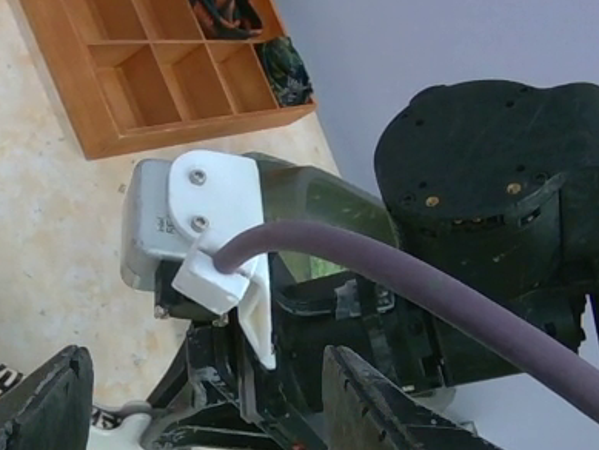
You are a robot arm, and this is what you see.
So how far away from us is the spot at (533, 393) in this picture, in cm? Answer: 92.4 centimeters
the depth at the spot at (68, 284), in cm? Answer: 51.6 centimeters
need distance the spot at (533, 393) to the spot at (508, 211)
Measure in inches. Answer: 31.6 inches
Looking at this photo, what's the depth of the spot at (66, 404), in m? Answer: 0.115 meters
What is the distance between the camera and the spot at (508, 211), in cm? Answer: 19.7 centimeters
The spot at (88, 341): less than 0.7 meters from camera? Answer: yes
